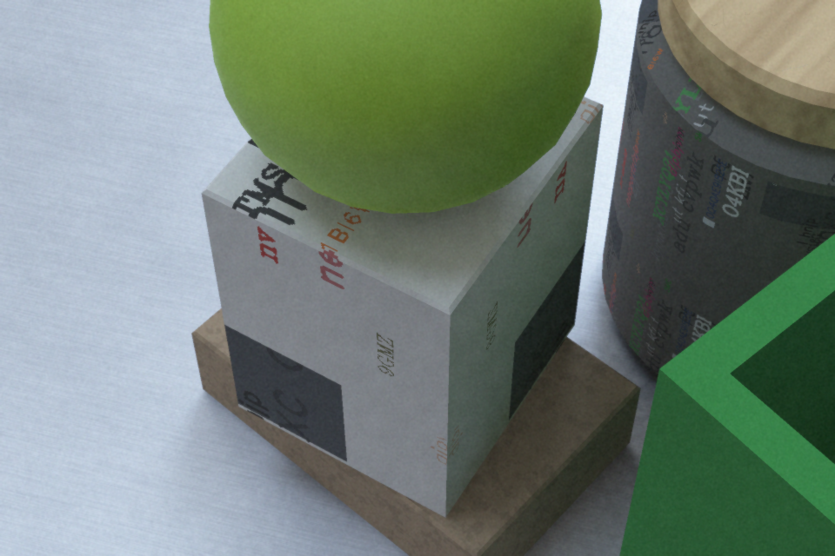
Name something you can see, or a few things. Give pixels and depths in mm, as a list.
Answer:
- box [400,310]: 297 mm

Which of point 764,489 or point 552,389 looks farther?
point 552,389

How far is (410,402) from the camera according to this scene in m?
0.32

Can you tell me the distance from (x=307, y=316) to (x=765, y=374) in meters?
0.09

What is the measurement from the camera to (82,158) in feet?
1.47

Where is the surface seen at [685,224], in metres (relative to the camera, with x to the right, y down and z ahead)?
(0.059, -0.012, 0.351)

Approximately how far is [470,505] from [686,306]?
69mm

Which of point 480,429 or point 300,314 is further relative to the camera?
point 480,429

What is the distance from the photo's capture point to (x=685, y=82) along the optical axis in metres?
0.33

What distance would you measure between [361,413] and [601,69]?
0.17m

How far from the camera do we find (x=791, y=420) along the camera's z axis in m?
0.31

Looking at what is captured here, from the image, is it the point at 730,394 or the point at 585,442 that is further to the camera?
the point at 585,442

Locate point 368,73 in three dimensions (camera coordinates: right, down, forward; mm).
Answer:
(-8, -33, 256)

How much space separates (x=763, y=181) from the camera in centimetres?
32.5

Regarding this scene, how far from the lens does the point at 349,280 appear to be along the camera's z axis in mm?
300

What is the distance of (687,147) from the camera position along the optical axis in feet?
1.10

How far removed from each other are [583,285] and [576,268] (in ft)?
0.21

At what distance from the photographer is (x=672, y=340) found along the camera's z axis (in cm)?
38.4
